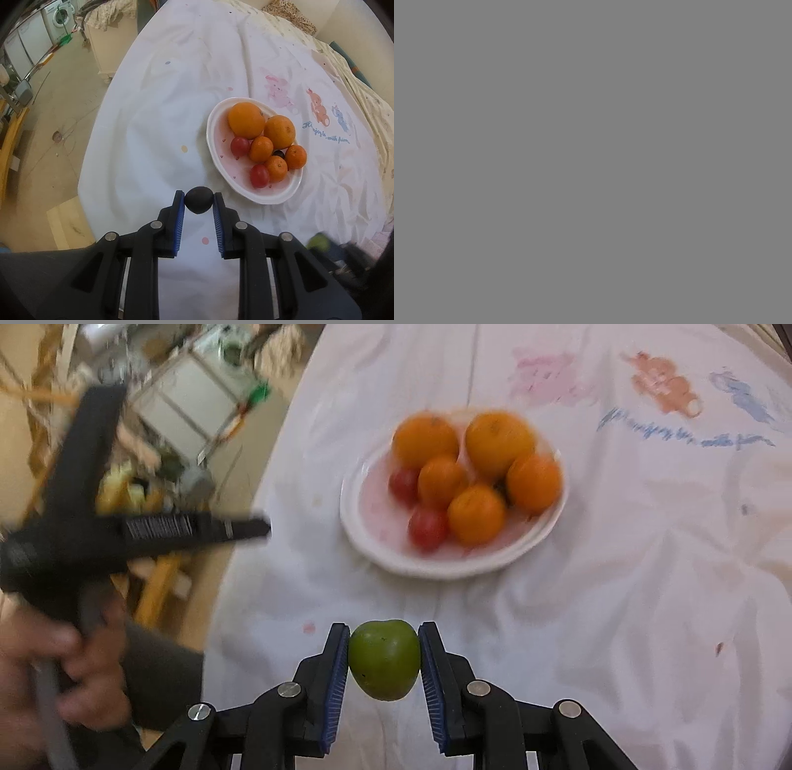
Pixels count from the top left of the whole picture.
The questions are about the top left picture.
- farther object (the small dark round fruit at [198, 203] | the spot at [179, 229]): small dark round fruit at [198, 203]
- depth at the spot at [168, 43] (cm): 26
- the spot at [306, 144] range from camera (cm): 27
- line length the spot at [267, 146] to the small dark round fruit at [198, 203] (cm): 16
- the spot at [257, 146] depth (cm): 22
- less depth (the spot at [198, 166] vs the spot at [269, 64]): spot at [198, 166]
